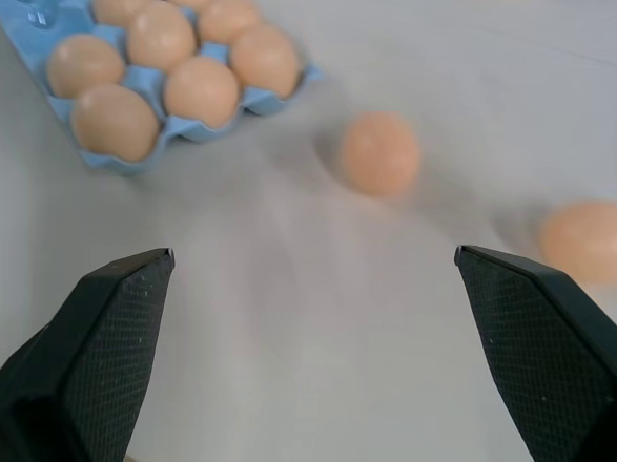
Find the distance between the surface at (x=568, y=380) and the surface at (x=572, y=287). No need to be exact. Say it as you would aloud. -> seventeen millimetres
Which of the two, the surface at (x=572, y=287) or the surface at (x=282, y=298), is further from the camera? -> the surface at (x=282, y=298)
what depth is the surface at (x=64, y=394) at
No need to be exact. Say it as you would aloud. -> fifty-five millimetres
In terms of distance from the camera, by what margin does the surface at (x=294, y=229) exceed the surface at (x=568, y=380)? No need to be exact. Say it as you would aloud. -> one hundred forty-seven millimetres
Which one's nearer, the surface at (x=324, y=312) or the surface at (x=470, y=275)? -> the surface at (x=470, y=275)
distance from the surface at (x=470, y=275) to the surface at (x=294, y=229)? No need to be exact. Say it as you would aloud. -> one hundred twenty-one millimetres
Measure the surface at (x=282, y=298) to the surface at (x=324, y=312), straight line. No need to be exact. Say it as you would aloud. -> twenty millimetres
